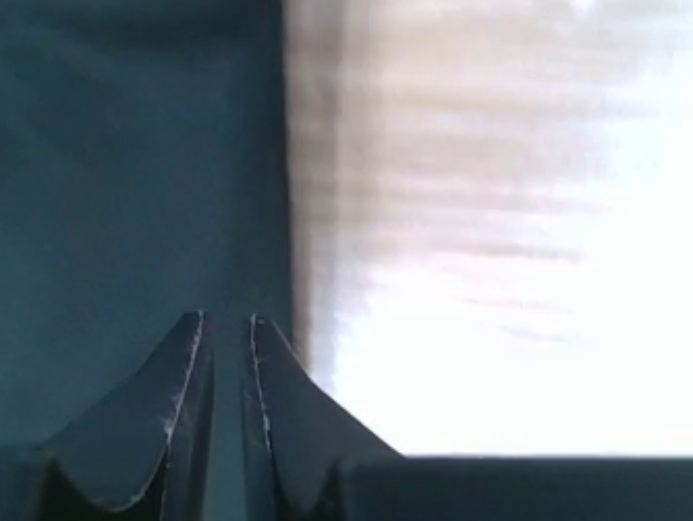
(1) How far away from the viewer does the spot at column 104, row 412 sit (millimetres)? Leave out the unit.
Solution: 92
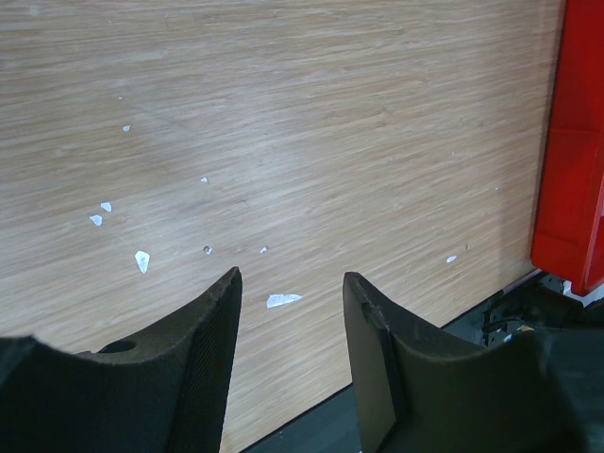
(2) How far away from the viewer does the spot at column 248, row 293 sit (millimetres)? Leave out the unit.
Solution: 312
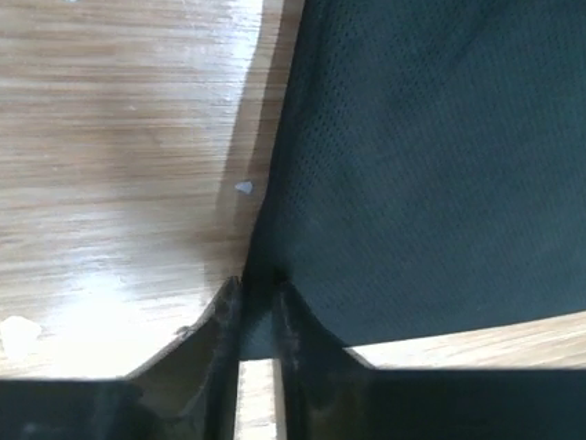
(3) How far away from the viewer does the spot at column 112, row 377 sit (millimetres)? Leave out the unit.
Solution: 162
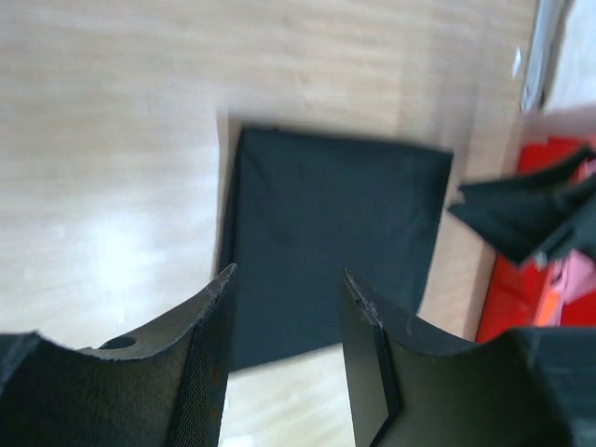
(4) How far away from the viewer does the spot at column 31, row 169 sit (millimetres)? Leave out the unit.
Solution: 199
